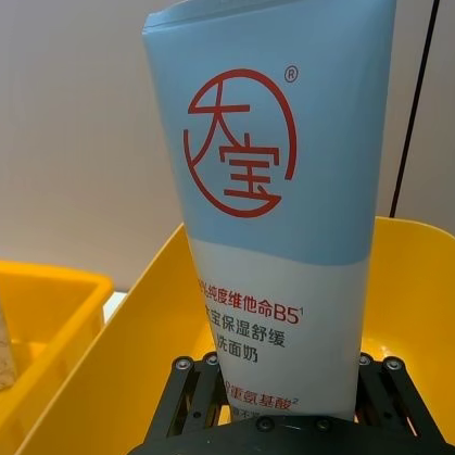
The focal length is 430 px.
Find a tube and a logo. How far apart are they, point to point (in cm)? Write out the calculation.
Tube: pixel (270, 70), depth ≈ 9.2 cm
Logo: pixel (241, 172), depth ≈ 10.3 cm
Difference across the image ≈ 2.1 cm
Depth difference = 10.3 − 9.2 = 1.1 cm
Distance = √(difference across the image² + depth difference²) = √(2.1² + 1.1²) = 2.4 cm
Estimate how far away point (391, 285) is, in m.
0.35
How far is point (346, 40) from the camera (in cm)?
8.7
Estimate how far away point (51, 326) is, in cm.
33.9
